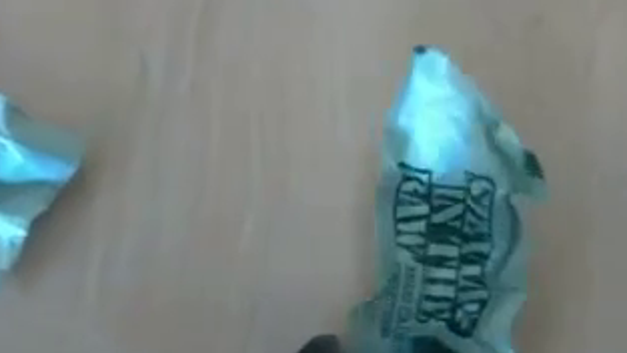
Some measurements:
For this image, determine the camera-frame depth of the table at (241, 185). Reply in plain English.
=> The picture puts the table at (241, 185) at a depth of 11.3 centimetres.
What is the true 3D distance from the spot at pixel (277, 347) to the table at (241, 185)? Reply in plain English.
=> Straight-line distance, the spot at pixel (277, 347) to the table at (241, 185): 2.9 centimetres.
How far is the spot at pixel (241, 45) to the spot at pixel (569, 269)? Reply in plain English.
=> A string stretched from the spot at pixel (241, 45) to the spot at pixel (569, 269) would measure 7.1 centimetres.
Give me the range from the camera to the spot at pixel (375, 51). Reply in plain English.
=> The spot at pixel (375, 51) has a depth from the camera of 12.2 centimetres.
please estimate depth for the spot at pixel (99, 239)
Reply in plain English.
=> The spot at pixel (99, 239) sits 10.9 centimetres from the camera.
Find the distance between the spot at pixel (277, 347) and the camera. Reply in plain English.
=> The camera's distance to the spot at pixel (277, 347) comes out to 10.6 centimetres.
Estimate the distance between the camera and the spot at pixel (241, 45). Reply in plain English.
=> Measured from the camera, the spot at pixel (241, 45) is 12.0 centimetres away.
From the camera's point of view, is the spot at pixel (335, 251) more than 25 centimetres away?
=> No
